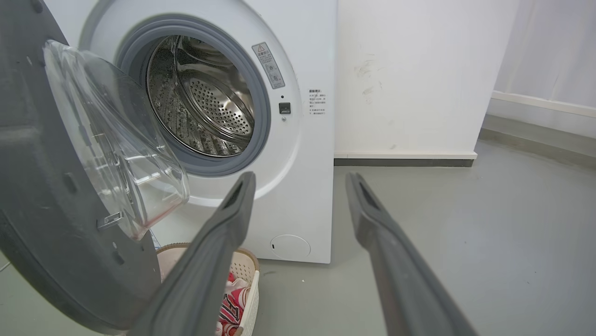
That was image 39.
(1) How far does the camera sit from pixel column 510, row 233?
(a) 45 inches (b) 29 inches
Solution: b
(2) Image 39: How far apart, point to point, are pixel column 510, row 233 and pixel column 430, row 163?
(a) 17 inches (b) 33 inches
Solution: a
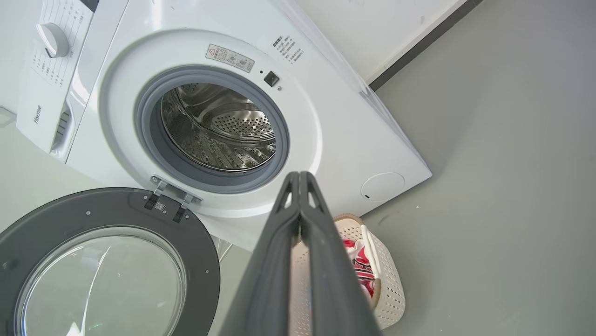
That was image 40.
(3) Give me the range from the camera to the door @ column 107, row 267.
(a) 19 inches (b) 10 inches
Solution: a
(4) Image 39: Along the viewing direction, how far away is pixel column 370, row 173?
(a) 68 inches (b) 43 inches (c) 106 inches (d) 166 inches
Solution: b
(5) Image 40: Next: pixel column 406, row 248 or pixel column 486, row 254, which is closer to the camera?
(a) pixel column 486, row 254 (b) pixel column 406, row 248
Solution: a
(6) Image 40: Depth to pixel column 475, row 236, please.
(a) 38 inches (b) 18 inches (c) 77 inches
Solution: b
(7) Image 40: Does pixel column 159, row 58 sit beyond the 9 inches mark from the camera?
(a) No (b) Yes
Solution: b
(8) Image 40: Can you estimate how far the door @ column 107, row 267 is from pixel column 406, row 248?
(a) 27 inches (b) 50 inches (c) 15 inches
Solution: a
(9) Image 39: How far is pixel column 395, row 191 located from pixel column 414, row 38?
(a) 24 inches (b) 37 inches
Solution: a
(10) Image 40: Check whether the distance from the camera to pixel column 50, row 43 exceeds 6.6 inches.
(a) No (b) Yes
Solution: b
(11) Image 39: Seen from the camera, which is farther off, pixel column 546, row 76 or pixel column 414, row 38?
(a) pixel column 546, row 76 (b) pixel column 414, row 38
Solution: a
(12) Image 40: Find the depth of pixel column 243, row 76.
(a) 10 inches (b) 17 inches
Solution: b
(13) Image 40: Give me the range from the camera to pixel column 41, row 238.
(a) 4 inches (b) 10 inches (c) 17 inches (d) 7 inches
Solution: c
